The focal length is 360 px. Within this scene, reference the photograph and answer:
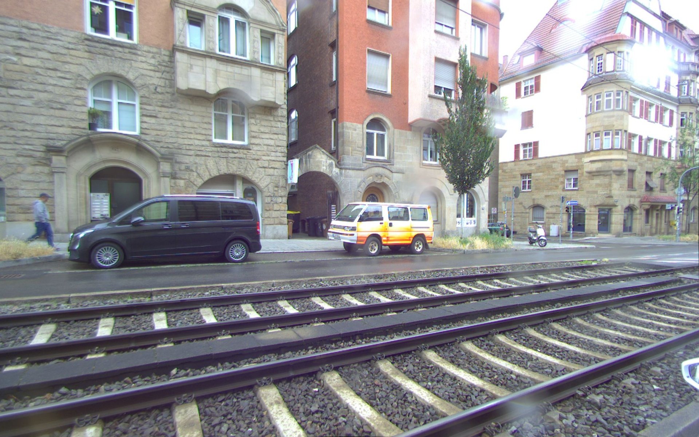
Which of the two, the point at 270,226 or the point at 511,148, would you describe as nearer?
the point at 270,226

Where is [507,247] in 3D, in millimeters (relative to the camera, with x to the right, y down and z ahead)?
(7410, 1206, 17136)

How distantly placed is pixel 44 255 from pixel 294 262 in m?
6.62

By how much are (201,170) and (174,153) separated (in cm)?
112

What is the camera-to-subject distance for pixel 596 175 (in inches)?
1277

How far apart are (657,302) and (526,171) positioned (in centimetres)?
3440

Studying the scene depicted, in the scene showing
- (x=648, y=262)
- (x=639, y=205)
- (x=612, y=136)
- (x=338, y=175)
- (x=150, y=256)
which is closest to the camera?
(x=150, y=256)

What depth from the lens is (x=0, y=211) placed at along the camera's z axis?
11.9m

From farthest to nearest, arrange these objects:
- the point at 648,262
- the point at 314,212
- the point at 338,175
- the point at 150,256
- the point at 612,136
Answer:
the point at 612,136 > the point at 314,212 > the point at 338,175 > the point at 648,262 > the point at 150,256

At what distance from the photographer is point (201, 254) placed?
11507mm

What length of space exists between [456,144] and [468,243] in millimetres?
4360

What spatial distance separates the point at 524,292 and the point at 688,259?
36.5 feet

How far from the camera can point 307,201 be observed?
21464mm

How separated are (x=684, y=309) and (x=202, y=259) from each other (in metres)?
11.3

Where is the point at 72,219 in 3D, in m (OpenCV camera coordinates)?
(-9.68, -0.07, 12.41)

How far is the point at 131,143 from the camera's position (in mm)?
13178

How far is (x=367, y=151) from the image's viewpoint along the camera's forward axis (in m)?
19.1

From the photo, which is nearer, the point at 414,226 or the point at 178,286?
the point at 178,286

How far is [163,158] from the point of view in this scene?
1353cm

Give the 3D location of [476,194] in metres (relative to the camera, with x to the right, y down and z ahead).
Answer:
(8.01, -1.66, 23.03)

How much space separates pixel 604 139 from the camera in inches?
1251

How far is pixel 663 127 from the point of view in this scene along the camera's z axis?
3721cm

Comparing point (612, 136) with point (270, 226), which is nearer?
point (270, 226)
